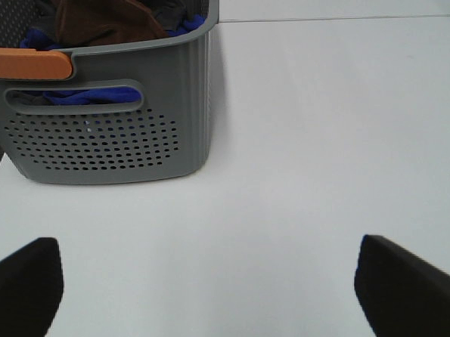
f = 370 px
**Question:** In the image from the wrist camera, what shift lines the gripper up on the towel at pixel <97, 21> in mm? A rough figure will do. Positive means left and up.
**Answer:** (+137, +73)

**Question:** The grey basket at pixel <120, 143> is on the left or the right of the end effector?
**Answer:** left

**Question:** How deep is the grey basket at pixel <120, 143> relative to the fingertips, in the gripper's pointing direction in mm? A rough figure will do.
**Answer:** 269

